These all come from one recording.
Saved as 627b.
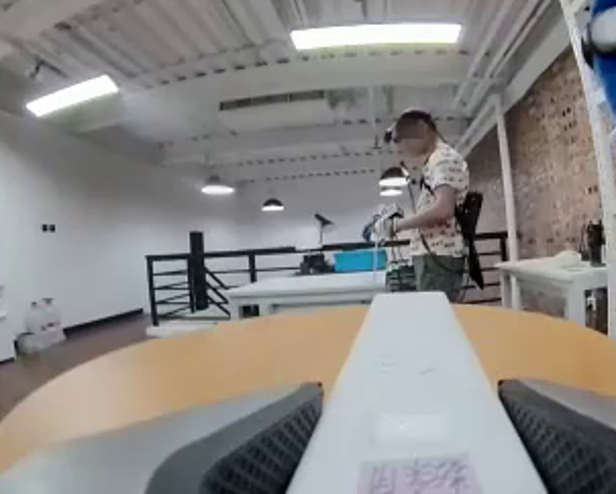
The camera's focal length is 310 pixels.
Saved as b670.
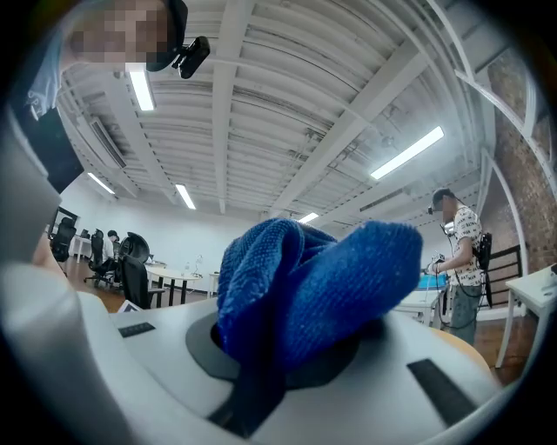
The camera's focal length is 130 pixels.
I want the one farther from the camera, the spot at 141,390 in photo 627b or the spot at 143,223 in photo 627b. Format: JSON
{"estimate": "spot at 143,223 in photo 627b"}
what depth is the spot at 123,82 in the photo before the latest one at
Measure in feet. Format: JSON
{"estimate_ft": 9.3}
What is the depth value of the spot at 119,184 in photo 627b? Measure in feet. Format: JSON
{"estimate_ft": 12.0}
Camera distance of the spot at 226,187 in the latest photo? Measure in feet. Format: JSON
{"estimate_ft": 9.3}
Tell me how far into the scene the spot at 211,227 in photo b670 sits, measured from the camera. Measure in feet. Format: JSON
{"estimate_ft": 11.2}
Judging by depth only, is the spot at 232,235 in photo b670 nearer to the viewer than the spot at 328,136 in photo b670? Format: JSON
{"estimate": false}
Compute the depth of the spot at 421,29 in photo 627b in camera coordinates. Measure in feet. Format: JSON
{"estimate_ft": 5.1}
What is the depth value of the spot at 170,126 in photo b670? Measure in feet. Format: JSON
{"estimate_ft": 4.7}
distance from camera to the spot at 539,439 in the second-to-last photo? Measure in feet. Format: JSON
{"estimate_ft": 0.2}
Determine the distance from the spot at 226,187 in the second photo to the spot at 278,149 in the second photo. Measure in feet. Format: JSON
{"estimate_ft": 5.1}
